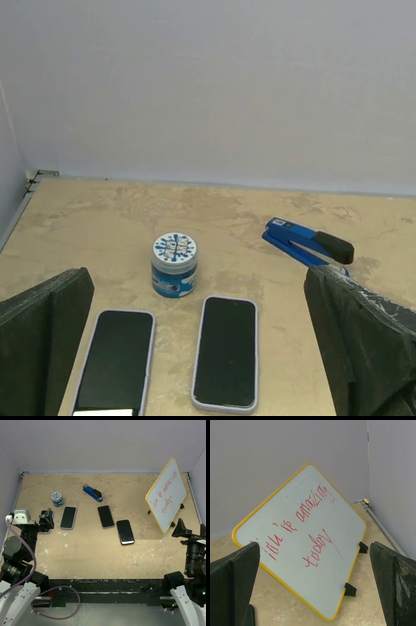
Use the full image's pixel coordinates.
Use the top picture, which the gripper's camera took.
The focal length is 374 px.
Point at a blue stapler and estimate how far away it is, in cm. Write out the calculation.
Position in the image: (308, 242)
Edges: (263, 232), (351, 261)
Span in pixels = √((351 - 263)² + (261 - 232)²) = 93 px
Actual span ≈ 15.0 cm
Distance from the camera = focal length × actual span / span in pixels = 374 × 15.0 / 93 = 60.3 cm
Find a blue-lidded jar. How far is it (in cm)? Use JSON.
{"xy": [175, 265], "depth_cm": 48.0}
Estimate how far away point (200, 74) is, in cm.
61.5
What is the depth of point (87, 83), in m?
0.619
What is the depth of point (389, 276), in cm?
59.3
